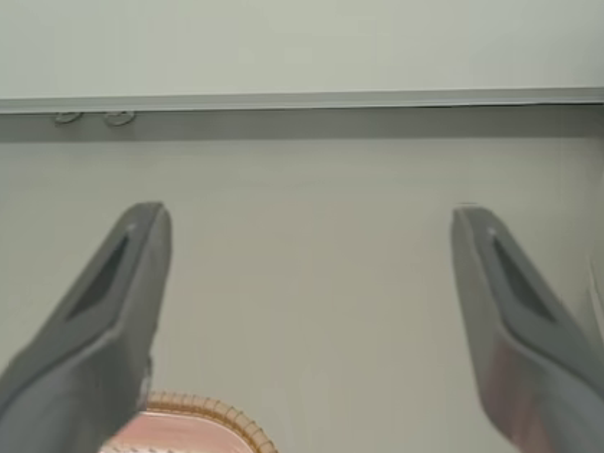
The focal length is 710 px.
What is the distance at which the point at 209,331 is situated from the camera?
0.655m

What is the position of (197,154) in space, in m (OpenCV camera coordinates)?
(-0.124, -0.086, 0.834)

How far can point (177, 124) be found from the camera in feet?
2.888

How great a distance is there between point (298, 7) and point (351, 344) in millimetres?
331

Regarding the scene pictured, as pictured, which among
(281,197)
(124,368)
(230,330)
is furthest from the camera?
(281,197)

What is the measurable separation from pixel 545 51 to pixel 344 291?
316 mm

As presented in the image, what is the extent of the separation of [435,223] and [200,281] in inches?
9.51

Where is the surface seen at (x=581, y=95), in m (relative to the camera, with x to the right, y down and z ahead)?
(0.294, -0.138, 0.741)

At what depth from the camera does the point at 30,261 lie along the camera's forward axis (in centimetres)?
73.5

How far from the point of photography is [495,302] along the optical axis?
91 mm

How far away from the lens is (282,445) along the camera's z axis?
57.2 centimetres

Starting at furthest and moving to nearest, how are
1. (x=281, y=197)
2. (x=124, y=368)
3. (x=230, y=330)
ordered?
1. (x=281, y=197)
2. (x=230, y=330)
3. (x=124, y=368)

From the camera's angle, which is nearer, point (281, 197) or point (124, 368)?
point (124, 368)

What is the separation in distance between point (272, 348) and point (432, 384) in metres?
0.140

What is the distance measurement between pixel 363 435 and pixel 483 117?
16.73 inches

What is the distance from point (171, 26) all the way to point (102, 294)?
0.674m

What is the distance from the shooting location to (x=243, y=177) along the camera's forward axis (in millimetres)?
797

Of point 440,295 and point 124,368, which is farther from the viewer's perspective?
point 440,295

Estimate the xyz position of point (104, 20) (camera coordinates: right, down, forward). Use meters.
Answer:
(-0.208, -0.216, 0.722)

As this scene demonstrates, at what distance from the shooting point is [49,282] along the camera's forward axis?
71.1 cm

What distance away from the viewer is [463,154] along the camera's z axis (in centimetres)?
79.1

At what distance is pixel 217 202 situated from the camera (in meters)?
0.773
